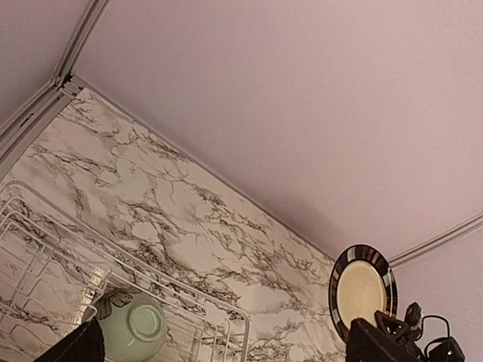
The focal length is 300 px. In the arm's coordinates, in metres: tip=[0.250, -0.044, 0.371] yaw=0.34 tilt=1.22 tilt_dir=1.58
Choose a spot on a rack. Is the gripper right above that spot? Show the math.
Rack: at (17, 286)
Where the gripper would land: (48, 353)
Gap right in the image ~ -0.062 m
Gap up in the image ~ 0.081 m
Image right, in the arm's axes = (cos(yaw), sin(yaw)) = (cos(0.34), sin(0.34)) = (0.943, 0.333)
Image up, in the arm's axes = (-sin(yaw), cos(yaw)) = (-0.333, 0.943)
Move = gap right * image right + gap up * image up = -0.062 * (0.943, 0.333) + 0.081 * (-0.333, 0.943) = (-0.085, 0.056) m
Target = tip + move = (0.250, -0.044) + (-0.085, 0.056) = (0.165, 0.012) m
Length of the move = sqrt((-0.085)**2 + 0.056**2) = 0.102 m
Lined up (within 0.02 m)? 0.102 >= 0.02, so no
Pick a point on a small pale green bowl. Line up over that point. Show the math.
Small pale green bowl: at (131, 317)
Where the gripper would land: (48, 353)
Gap right in the image ~ 0.085 m
Gap up in the image ~ 0.066 m
Image right, in the arm's axes = (cos(yaw), sin(yaw)) = (cos(0.34), sin(0.34)) = (0.943, 0.333)
Image up, in the arm's axes = (-sin(yaw), cos(yaw)) = (-0.333, 0.943)
Move = gap right * image right + gap up * image up = 0.085 * (0.943, 0.333) + 0.066 * (-0.333, 0.943) = (0.058, 0.091) m
Target = tip + move = (0.250, -0.044) + (0.058, 0.091) = (0.308, 0.047) m
Length of the move = sqrt(0.058**2 + 0.091**2) = 0.108 m
Lined up already (within 0.02 m)? 0.108 >= 0.02, so no
